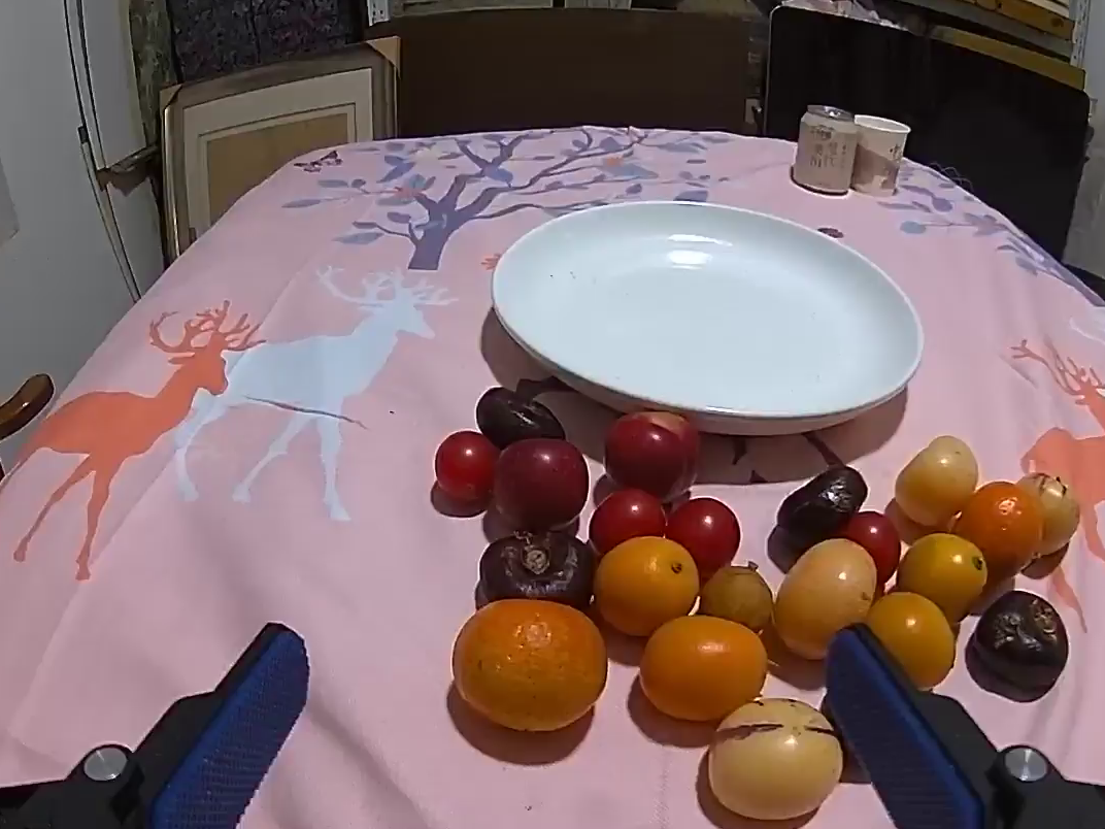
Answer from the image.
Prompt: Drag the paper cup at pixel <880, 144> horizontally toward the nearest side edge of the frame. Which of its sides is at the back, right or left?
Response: left

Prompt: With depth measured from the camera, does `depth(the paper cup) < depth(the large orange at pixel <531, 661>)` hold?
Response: no

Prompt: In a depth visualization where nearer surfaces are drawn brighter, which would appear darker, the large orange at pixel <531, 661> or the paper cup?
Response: the paper cup

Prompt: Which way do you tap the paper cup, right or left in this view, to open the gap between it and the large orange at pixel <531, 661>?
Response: right

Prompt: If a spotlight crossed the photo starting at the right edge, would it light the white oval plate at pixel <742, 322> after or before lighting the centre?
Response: before

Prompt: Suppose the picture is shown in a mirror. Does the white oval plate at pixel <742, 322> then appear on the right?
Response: no

